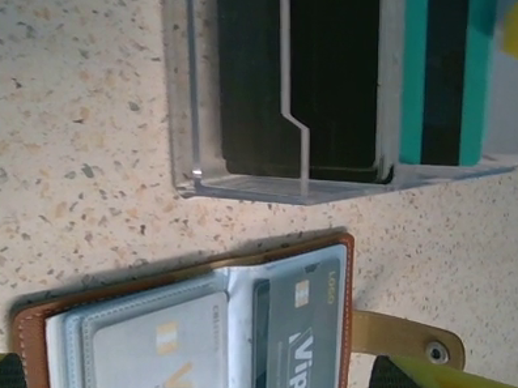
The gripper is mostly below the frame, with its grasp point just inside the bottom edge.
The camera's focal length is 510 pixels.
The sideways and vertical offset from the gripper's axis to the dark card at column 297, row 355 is 4.3 cm to the right and 8.8 cm down.
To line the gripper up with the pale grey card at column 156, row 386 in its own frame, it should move 1.4 cm to the left and 6.5 cm down.
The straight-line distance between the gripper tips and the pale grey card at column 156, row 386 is 8.8 cm.
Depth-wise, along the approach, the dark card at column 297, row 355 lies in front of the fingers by 9.6 cm.
